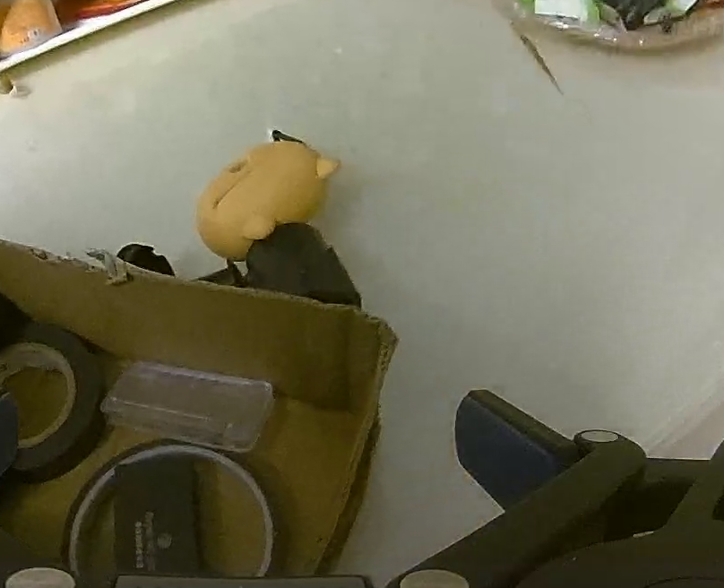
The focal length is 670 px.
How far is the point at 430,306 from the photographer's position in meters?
0.32

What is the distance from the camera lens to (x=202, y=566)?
0.759ft

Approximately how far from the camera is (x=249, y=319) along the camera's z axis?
0.797ft

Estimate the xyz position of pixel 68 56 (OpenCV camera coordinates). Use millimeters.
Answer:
(-219, -180, 451)

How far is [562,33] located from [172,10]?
0.996 ft

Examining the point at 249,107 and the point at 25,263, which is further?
the point at 249,107

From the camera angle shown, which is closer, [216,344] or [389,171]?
[216,344]

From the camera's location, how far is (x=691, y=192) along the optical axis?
0.37 m

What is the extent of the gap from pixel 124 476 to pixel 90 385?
45mm

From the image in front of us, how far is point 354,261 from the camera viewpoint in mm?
338

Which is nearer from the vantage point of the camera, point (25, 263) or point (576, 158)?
point (25, 263)

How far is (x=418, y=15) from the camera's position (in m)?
0.47

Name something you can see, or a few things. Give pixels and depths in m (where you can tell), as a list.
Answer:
- desk (473, 185): 0.369 m
- tan pig-shaped toy (256, 197): 0.302 m
- clear plastic case (190, 405)
- cardboard box (318, 326): 0.236 m

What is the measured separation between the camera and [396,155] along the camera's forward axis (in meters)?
0.38

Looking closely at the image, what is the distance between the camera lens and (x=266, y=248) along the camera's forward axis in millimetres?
293

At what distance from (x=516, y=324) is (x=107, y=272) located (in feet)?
0.62

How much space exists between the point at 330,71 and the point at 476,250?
0.566ft

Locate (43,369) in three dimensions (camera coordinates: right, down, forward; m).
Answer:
(-0.142, 0.037, 0.278)
